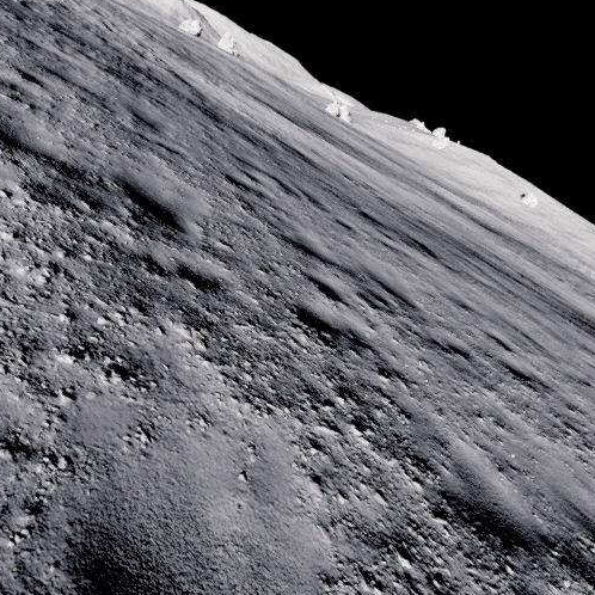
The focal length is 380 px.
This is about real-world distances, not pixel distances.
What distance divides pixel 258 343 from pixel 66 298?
1.49m

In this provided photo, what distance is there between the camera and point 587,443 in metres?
5.39

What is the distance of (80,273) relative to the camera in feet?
8.91

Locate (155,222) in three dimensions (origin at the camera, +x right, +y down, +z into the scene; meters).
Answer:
(-1.54, -0.81, 4.03)

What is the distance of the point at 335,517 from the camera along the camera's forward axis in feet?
7.29

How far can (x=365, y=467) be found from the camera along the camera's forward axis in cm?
271

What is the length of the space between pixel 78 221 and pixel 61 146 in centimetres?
180

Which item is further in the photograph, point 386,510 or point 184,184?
point 184,184

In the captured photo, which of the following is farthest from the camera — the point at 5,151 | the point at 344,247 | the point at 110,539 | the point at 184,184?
the point at 344,247

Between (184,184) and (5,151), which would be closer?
(5,151)

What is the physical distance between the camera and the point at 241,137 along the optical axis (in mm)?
11626

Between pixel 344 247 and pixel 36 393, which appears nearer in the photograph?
pixel 36 393

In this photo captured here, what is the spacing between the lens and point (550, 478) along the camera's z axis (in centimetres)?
407

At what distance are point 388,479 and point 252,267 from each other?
8.59 feet

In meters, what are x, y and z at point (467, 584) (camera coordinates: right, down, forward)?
(1.00, 1.70, 2.37)

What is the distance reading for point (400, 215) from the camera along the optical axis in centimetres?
1486

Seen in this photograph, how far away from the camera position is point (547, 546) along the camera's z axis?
313cm

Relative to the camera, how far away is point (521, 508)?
3364 millimetres

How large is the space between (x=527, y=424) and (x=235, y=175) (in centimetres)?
629

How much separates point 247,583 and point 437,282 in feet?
26.3

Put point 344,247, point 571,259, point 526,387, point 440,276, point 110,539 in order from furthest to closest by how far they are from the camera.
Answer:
1. point 571,259
2. point 440,276
3. point 344,247
4. point 526,387
5. point 110,539

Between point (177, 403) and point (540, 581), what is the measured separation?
9.03 ft

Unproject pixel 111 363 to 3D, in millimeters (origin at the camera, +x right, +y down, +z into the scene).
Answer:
(-1111, 393, 2217)
